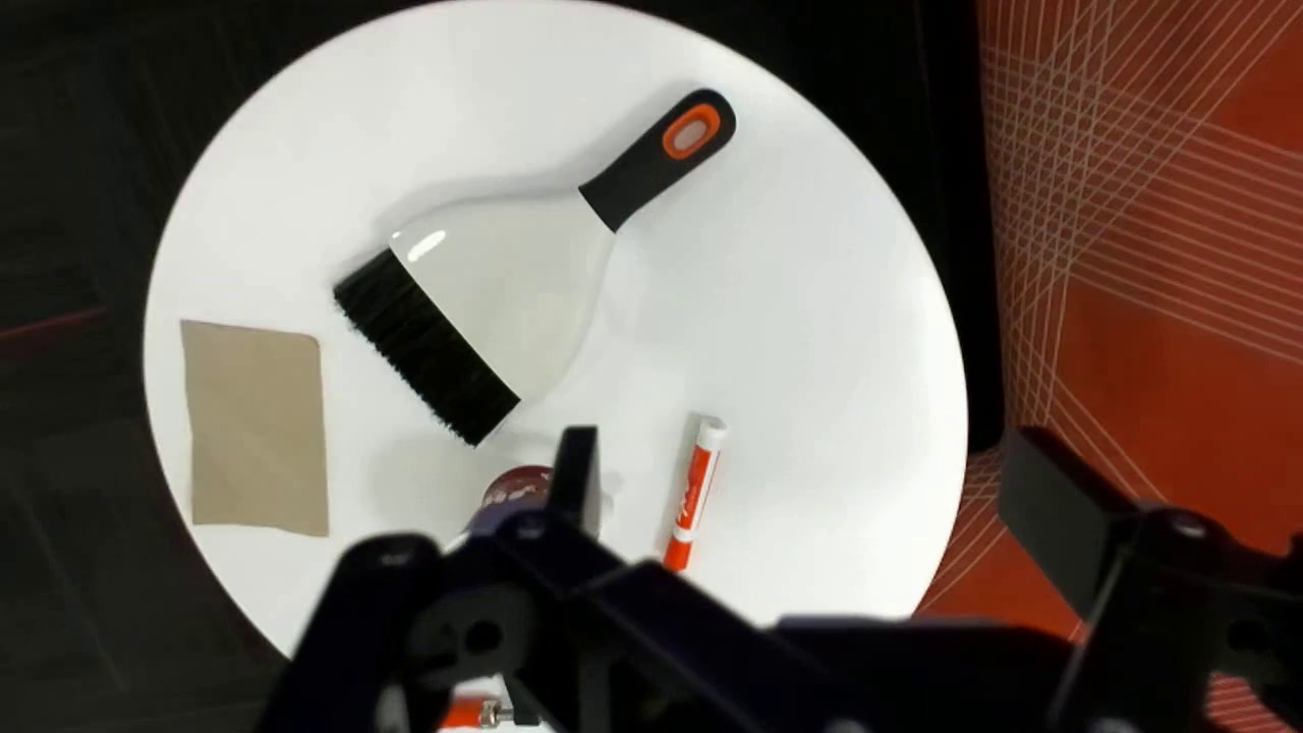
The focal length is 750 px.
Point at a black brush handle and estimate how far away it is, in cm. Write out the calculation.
Pixel: (672, 149)
Edges: (595, 210), (727, 102)
Size in pixels = sqrt((727 - 595)**2 + (210 - 102)**2) = 171 px
True size ~ 10.2 cm
Distance = focal length * true size / size in pixels = 750 * 10.2 / 171 = 44.7 cm
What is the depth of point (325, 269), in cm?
52.1
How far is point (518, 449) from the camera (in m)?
0.549
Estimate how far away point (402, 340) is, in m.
0.517
